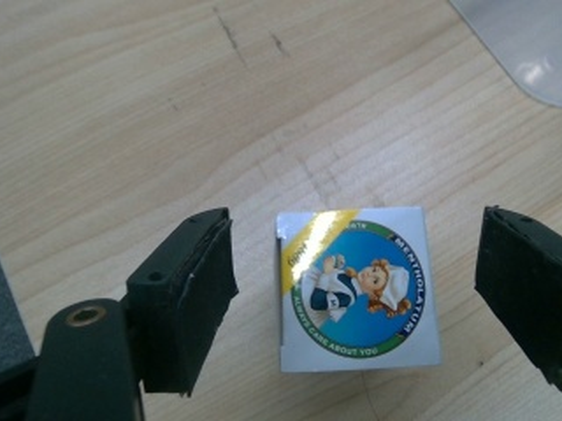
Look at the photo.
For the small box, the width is 0.04 m.
